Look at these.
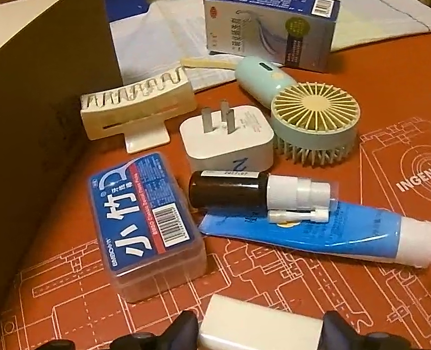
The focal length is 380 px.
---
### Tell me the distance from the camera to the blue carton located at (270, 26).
approximately 31.4 cm

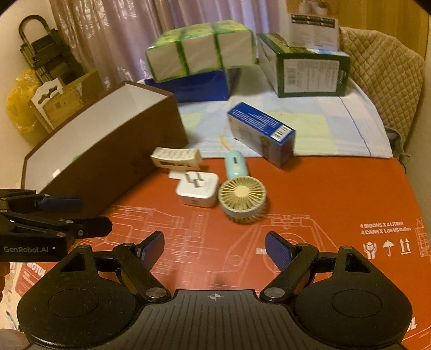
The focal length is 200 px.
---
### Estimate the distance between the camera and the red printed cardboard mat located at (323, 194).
approximately 27.9 cm

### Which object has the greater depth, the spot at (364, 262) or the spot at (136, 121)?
the spot at (136, 121)

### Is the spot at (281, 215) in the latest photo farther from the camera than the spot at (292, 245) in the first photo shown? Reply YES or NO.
YES

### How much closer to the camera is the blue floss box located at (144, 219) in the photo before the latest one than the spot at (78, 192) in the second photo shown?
7.2 cm

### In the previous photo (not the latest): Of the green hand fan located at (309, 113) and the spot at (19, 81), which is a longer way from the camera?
the green hand fan located at (309, 113)

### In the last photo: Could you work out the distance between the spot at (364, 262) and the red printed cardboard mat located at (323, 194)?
approximately 23.7 cm

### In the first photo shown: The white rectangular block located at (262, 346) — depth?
approximately 13.4 cm

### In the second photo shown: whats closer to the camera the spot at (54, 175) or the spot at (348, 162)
the spot at (348, 162)

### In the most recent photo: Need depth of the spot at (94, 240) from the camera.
approximately 29.3 cm

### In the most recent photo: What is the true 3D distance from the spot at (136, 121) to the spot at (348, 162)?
approximately 37.1 cm

